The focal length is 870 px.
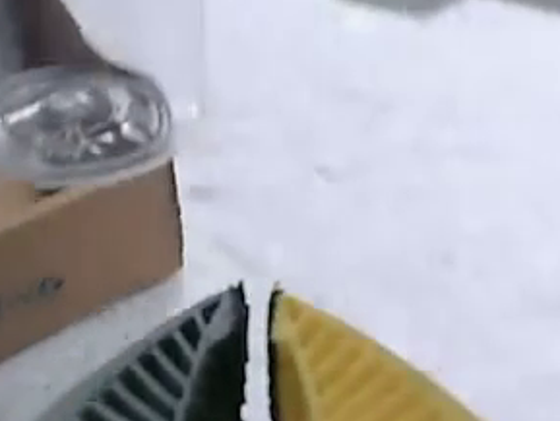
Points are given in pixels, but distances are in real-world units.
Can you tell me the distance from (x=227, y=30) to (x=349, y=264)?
5.08 inches

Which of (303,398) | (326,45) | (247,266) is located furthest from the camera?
(326,45)

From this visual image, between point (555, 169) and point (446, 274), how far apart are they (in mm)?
67

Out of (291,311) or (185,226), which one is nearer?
(291,311)

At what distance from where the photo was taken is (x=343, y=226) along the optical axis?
296 mm

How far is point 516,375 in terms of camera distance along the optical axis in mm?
261

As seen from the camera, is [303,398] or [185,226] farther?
[185,226]

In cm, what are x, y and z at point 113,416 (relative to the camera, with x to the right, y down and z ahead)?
(-1.8, 2.2, 10.0)

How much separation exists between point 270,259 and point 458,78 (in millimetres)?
120

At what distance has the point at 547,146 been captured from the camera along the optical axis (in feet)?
1.064

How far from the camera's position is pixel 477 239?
29.4 centimetres

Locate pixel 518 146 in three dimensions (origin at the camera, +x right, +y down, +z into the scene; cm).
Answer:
(8.9, -2.4, 32.4)

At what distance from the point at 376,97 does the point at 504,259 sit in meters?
0.086

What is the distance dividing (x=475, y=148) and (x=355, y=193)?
2.04 inches

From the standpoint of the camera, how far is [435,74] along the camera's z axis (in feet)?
1.147

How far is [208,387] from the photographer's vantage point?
0.110 m

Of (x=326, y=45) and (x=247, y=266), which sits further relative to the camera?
(x=326, y=45)

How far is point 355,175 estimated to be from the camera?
1.022ft

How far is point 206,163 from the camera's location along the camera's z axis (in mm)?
313

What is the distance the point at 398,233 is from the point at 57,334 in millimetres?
113

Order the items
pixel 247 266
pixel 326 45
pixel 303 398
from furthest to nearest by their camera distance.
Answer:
1. pixel 326 45
2. pixel 247 266
3. pixel 303 398

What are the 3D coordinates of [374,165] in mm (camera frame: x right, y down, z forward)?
(34, -16, 314)

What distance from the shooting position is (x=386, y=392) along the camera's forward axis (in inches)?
4.23
